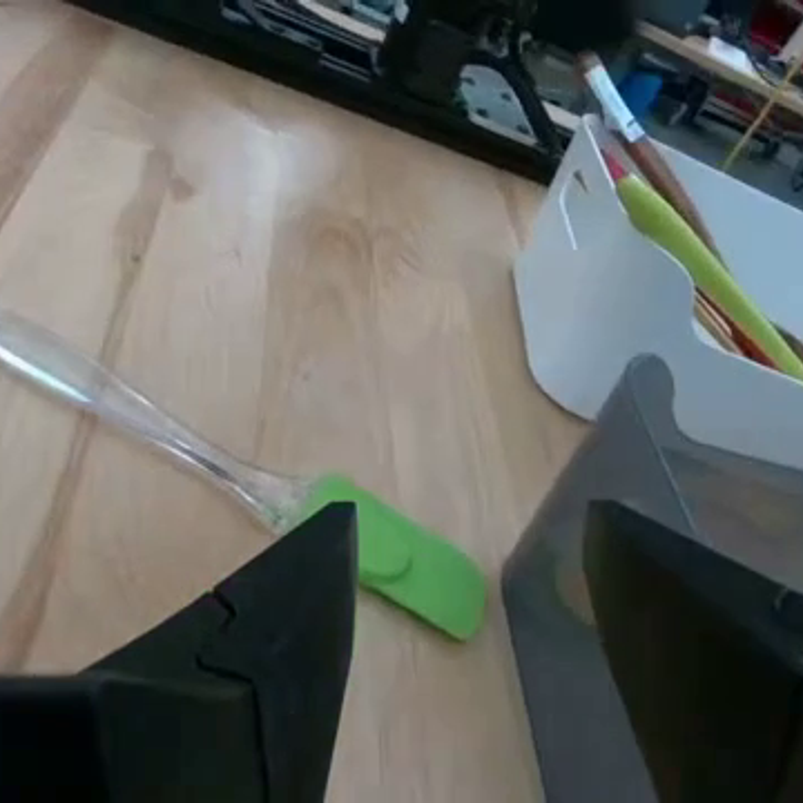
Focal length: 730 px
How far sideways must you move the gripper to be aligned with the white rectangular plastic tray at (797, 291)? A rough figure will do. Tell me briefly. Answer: Roughly 20 centimeters right.
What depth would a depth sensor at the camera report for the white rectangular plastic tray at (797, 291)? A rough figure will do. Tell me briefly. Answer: Around 38 centimeters.
